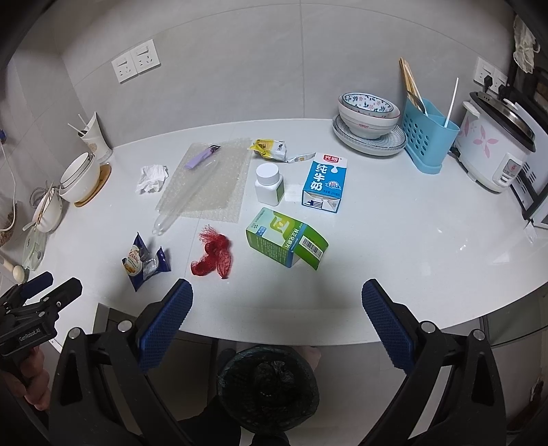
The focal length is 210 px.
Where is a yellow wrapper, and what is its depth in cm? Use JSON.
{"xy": [271, 148], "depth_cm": 45.0}
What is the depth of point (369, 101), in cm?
44.4
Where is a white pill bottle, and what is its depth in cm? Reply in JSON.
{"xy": [269, 184], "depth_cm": 32.9}
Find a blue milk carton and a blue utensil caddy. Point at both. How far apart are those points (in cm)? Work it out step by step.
Blue milk carton: at (324, 182), depth: about 33.7 cm
Blue utensil caddy: at (428, 136), depth: about 33.7 cm
Offset across the image: about 26.9 cm
Depth offset = 33.7 - 33.7 = 0.0 cm
Distance = sqrt(offset across the image^2 + depth offset^2) = sqrt(26.9^2 + 0.0^2) = 26.9 cm
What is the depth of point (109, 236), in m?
0.365
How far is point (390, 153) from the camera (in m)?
0.399
